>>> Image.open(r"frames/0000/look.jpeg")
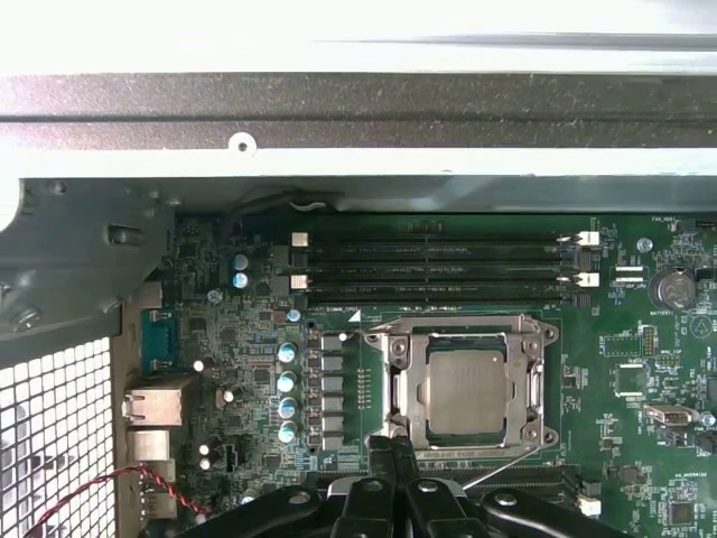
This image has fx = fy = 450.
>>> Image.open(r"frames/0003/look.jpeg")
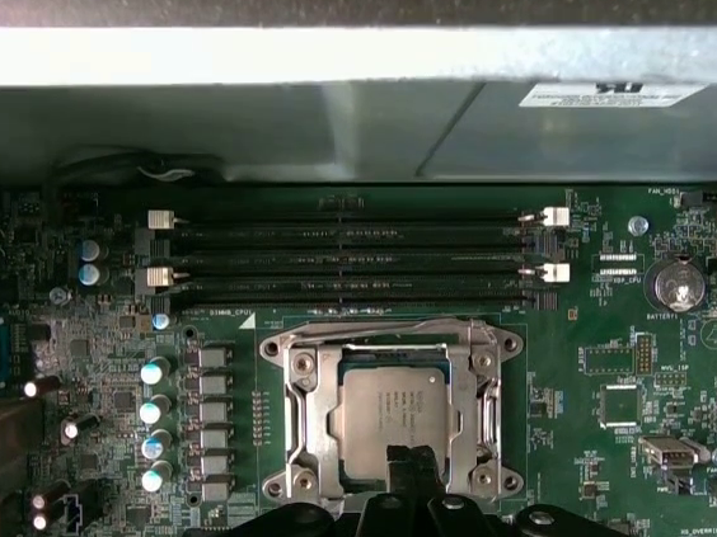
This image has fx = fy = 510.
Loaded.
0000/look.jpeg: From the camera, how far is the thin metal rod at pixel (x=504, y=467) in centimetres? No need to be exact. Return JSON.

{"value_cm": 23}

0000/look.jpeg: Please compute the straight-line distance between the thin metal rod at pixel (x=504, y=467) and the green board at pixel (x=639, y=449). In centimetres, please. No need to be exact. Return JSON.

{"value_cm": 8}

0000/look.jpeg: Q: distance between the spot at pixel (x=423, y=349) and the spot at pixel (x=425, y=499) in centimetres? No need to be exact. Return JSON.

{"value_cm": 13}

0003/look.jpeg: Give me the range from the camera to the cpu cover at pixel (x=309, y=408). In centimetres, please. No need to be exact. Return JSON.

{"value_cm": 19}

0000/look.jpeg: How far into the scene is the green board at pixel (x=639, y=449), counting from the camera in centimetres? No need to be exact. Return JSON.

{"value_cm": 24}

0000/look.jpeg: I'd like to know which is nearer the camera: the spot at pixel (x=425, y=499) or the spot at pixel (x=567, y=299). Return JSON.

{"value": "spot at pixel (x=425, y=499)"}

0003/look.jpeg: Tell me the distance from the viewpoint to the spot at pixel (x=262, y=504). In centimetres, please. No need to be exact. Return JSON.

{"value_cm": 20}

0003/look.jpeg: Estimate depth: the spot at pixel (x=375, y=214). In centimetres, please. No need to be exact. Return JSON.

{"value_cm": 20}

